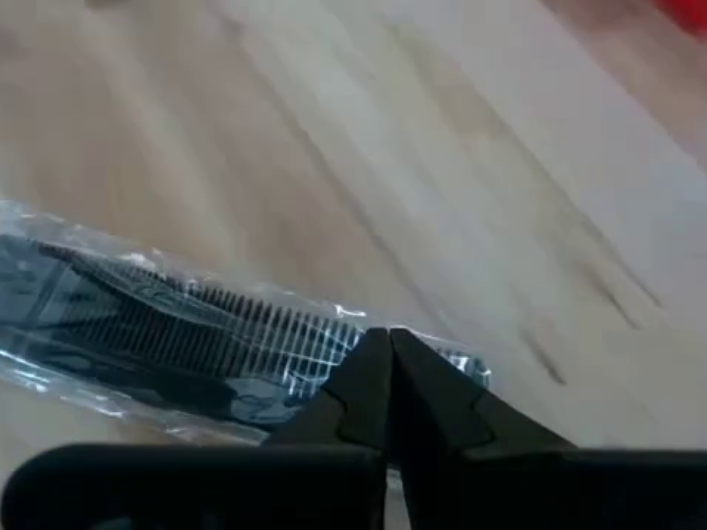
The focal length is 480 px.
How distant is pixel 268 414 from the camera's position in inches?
4.07

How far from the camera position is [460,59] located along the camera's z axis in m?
0.140

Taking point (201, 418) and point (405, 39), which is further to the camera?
point (405, 39)

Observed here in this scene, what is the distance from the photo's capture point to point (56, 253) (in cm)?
10.8

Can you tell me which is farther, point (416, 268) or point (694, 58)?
point (694, 58)

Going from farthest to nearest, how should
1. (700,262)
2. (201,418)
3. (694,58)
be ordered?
(694,58), (700,262), (201,418)

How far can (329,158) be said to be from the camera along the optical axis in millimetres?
124

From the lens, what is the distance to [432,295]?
0.114 meters

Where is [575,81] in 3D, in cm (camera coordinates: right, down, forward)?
(6.5, -5.4, 14.2)

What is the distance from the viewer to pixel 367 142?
0.127m

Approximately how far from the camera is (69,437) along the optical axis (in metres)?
0.097

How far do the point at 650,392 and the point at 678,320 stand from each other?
2.1cm

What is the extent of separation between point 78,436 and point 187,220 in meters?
0.052

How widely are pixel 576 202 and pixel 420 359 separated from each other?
71mm

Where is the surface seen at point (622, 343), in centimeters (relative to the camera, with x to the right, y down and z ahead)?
(6.4, 1.9, 11.4)

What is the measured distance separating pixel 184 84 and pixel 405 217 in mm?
69

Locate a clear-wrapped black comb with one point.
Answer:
(139, 331)

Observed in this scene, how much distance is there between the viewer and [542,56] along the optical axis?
0.473ft
